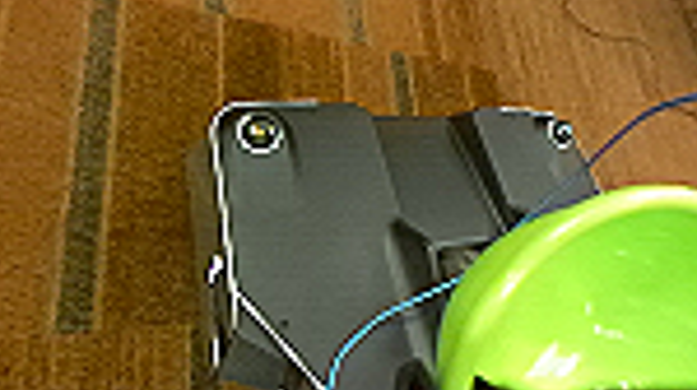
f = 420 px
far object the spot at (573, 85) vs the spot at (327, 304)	the spot at (573, 85)
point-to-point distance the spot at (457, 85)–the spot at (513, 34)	0.330m
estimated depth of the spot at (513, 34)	1.274m
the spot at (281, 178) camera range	0.502m
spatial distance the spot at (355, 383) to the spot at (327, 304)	0.084m
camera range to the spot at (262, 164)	0.502m
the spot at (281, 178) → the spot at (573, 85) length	1.185m
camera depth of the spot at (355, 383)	0.419m
